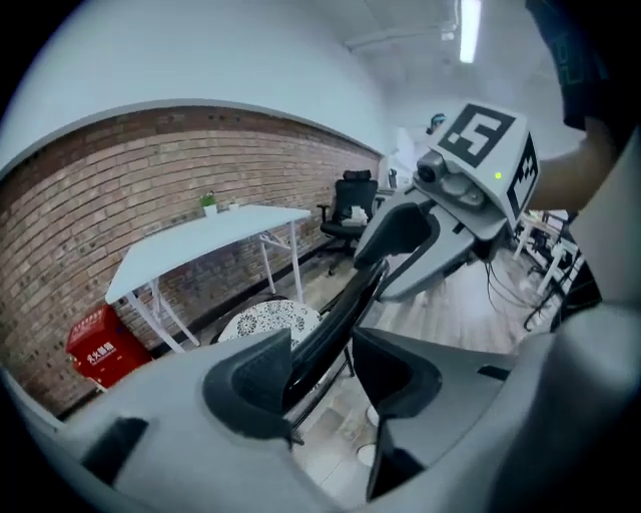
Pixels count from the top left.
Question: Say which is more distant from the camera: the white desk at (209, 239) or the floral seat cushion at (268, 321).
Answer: the floral seat cushion

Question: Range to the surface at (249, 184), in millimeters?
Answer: 993 millimeters

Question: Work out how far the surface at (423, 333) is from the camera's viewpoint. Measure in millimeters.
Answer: 875 millimeters

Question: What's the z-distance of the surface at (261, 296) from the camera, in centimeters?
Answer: 125.3 centimeters

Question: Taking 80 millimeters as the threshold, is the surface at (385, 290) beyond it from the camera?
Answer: yep

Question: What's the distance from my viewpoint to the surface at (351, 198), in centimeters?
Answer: 172.3 centimeters

